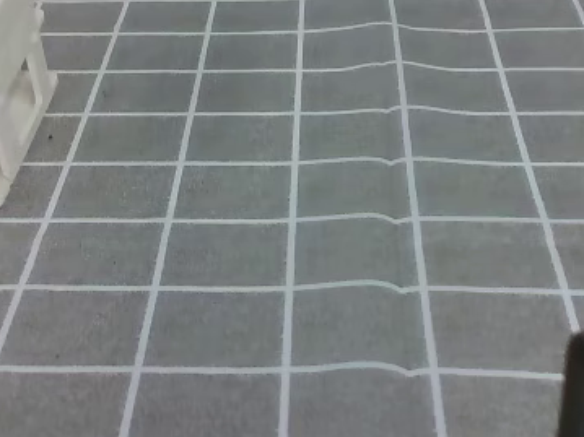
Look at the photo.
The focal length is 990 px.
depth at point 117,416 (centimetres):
30
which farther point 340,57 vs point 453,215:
point 340,57
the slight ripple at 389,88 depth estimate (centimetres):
45
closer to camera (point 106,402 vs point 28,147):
point 106,402
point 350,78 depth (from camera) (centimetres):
46
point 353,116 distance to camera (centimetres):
43
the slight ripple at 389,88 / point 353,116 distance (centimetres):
3
